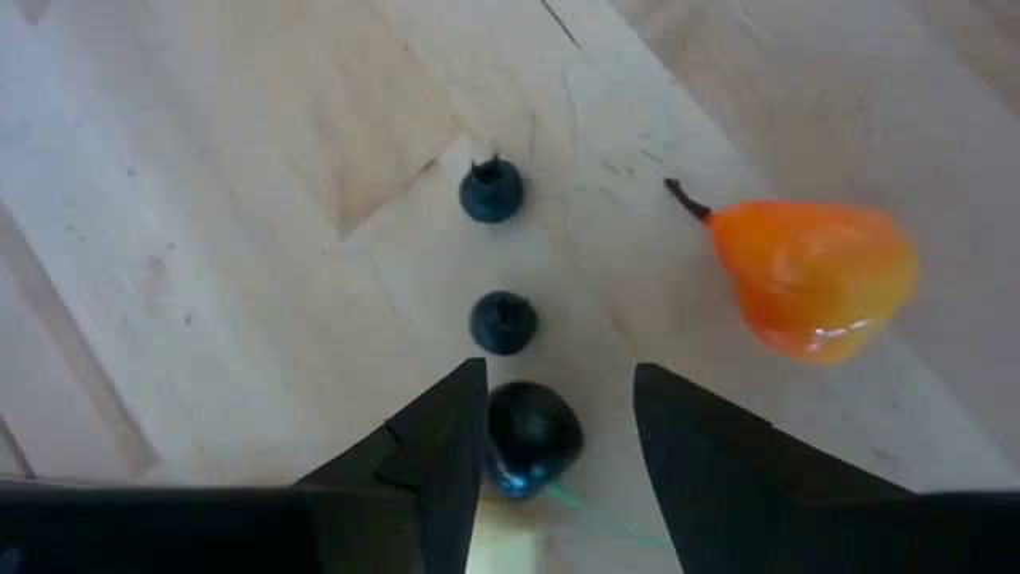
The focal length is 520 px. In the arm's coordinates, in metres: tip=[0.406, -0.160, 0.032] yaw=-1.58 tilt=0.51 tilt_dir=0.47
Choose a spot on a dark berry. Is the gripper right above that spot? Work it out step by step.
Dark berry: at (533, 436)
Where the gripper would land: (572, 377)
Gap right in the image ≈ -0.007 m
Gap up in the image ≈ -0.011 m
Image right, in the arm's axes = (cos(yaw), sin(yaw)) = (cos(-1.58), sin(-1.58)) = (-0.009, -1.000)
Image up, in the arm's axes = (-sin(yaw), cos(yaw)) = (1.000, -0.009)
Move = gap right × image right + gap up × image up = -0.007 × (-0.009, -1.000) + (-0.011) × (1.000, -0.009) = (-0.011, 0.007) m
Target = tip + move = (0.406, -0.160) + (-0.011, 0.007) = (0.395, -0.153) m
Length of the move = √((-0.011)² + 0.007²) = 0.013 m
Lined up (within 0.02 m)? 0.013 < 0.02, so yes
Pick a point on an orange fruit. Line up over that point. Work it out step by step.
Orange fruit: at (810, 276)
Where the gripper would land: (572, 377)
Gap right in the image ≈ 0.046 m
Gap up in the image ≈ 0.019 m
Image right, in the arm's axes = (cos(yaw), sin(yaw)) = (cos(-1.58), sin(-1.58)) = (-0.009, -1.000)
Image up, in the arm's axes = (-sin(yaw), cos(yaw)) = (1.000, -0.009)
Move = gap right × image right + gap up × image up = 0.046 × (-0.009, -1.000) + 0.019 × (1.000, -0.009) = (0.019, -0.046) m
Target = tip + move = (0.406, -0.160) + (0.019, -0.046) = (0.425, -0.206) m
Length of the move = √(0.019² + (-0.046)²) = 0.050 m
Already lined up (within 0.02 m)? 0.050 ≥ 0.02, so no
